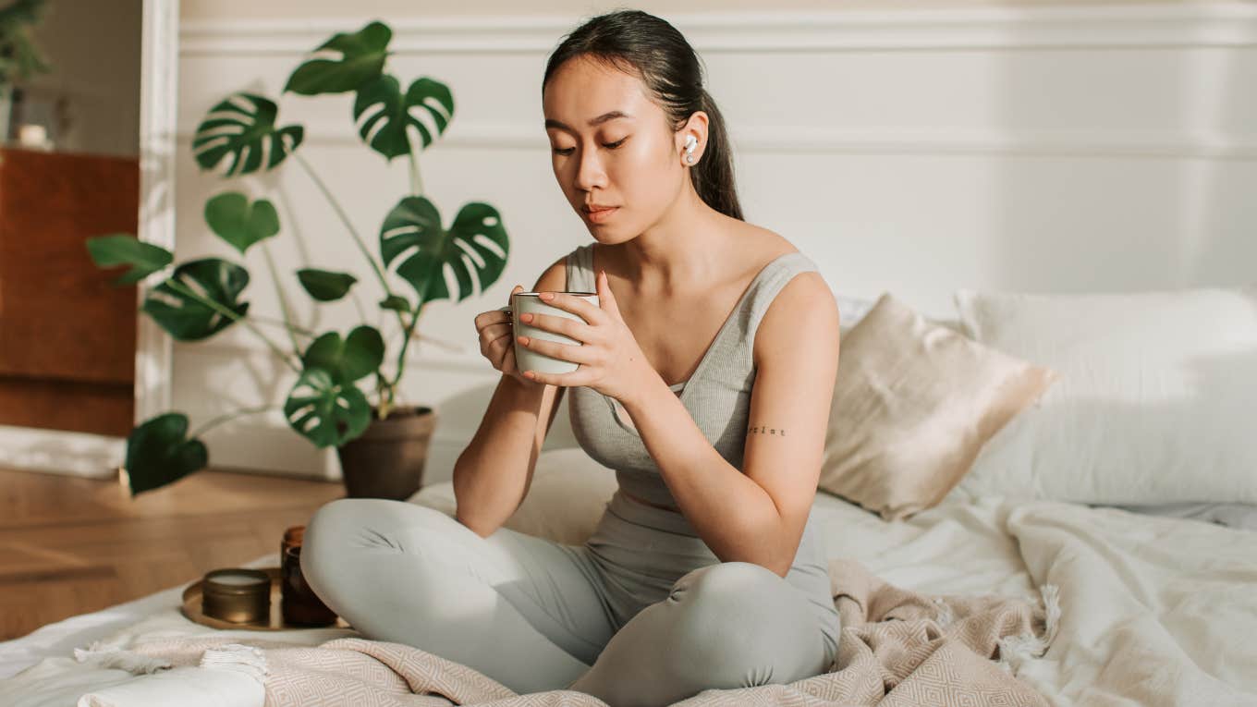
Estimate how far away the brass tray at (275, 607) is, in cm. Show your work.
Edge pixels: (185, 619), (340, 619)
True size: about 21.6 cm
Size in the image = 340 - 185 = 155 px
Focal length: about 1110 px
Distance = focal length * true size / size in the image = 1110 * 21.6 / 155 = 154.7 cm
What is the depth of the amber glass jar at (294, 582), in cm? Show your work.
Edge pixels: (287, 528), (323, 628)
True size: about 14.3 cm
Size in the image = sqrt((323 - 287)^2 + (628 - 528)^2) = 106 px
Distance = focal length * true size / size in the image = 1110 * 14.3 / 106 = 149.7 cm
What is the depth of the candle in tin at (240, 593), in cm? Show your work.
Edge pixels: (201, 596), (271, 596)
True size: about 9.4 cm
Size in the image = 271 - 201 = 70 px
Distance = focal length * true size / size in the image = 1110 * 9.4 / 70 = 149.1 cm
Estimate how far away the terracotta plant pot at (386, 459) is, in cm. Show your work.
Edge pixels: (337, 453), (428, 453)
True size: about 23.1 cm
Size in the image = 428 - 337 = 91 px
Distance = focal length * true size / size in the image = 1110 * 23.1 / 91 = 281.8 cm
